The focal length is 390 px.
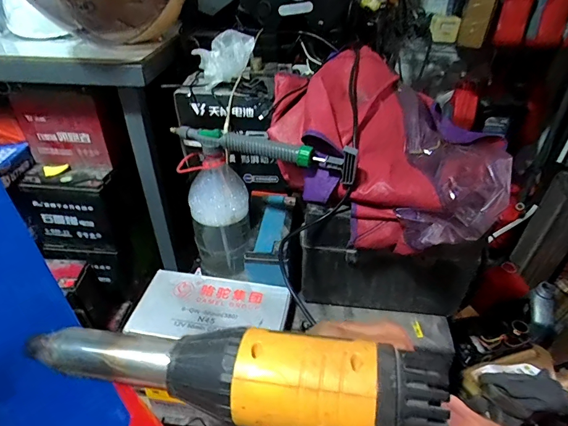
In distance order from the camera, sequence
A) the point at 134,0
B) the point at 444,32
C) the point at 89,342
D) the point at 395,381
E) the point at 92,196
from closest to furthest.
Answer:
the point at 395,381 < the point at 89,342 < the point at 134,0 < the point at 92,196 < the point at 444,32

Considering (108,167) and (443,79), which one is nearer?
(108,167)

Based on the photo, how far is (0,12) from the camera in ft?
2.583

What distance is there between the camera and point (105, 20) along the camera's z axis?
0.667 meters

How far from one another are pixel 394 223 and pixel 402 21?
70.7cm

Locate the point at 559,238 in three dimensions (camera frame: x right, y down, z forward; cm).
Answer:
(76.5, 7.1, 108.1)

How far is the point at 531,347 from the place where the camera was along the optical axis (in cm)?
82.3

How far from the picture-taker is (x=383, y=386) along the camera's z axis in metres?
0.211

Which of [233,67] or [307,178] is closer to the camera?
[307,178]

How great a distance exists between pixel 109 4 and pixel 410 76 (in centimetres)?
95.1

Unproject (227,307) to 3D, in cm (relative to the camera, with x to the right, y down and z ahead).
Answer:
(-9.4, 15.7, 64.8)

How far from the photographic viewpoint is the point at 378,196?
0.563 metres

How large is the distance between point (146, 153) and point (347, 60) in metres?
0.449

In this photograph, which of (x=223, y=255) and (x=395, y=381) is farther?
(x=223, y=255)

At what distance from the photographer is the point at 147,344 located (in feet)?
0.851

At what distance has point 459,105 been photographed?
1.093 meters

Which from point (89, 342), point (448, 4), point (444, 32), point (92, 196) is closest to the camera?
point (89, 342)

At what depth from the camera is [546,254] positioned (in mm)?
1134

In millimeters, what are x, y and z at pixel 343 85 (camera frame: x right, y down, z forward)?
(98, -209, 638)

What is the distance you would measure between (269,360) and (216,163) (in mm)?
441

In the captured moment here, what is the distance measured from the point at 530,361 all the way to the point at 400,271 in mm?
402

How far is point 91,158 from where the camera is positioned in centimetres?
84.0

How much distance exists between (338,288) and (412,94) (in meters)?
0.365
